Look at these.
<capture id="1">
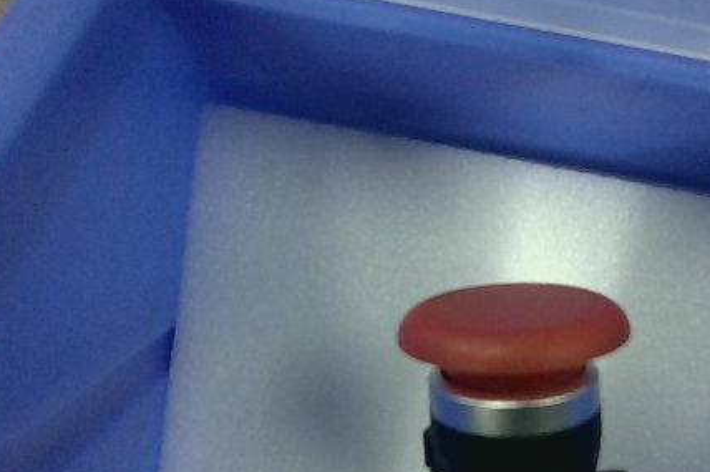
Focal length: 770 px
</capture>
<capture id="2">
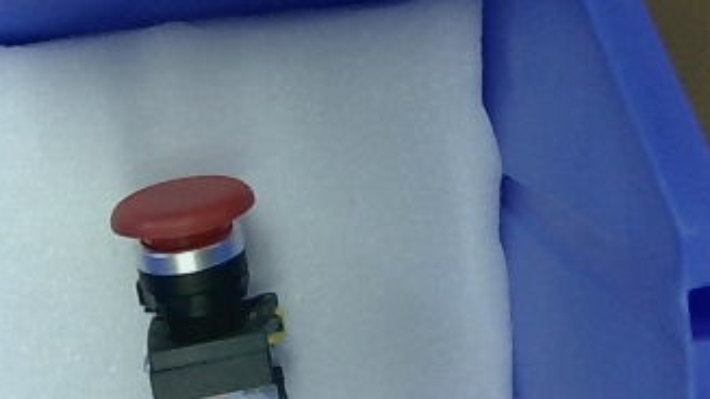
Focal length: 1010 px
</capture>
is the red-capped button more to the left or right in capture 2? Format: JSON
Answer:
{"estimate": "left"}
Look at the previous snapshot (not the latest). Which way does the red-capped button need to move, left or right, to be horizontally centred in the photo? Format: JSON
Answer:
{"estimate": "left"}
